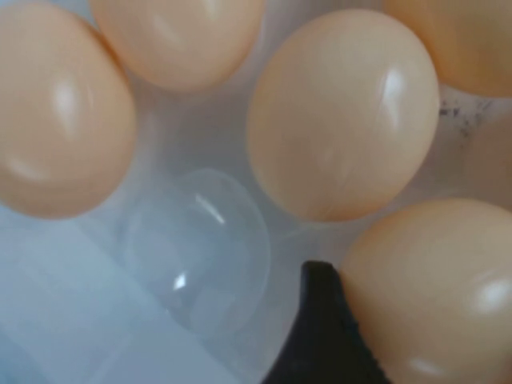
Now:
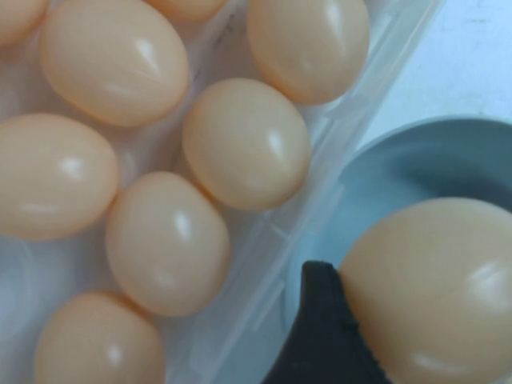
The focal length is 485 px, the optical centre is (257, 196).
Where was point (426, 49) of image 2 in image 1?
out of view
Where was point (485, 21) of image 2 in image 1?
out of view
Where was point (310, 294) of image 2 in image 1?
on the gripper
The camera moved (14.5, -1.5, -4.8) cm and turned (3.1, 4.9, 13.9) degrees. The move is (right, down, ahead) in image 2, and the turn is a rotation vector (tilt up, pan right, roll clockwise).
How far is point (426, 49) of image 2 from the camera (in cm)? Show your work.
Match in image 1: out of view, so can't triangulate
Depth by eye ≈ 22.0 cm
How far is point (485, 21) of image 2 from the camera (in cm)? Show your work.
Match in image 1: out of view, so can't triangulate
Depth by eye ≈ 22.1 cm
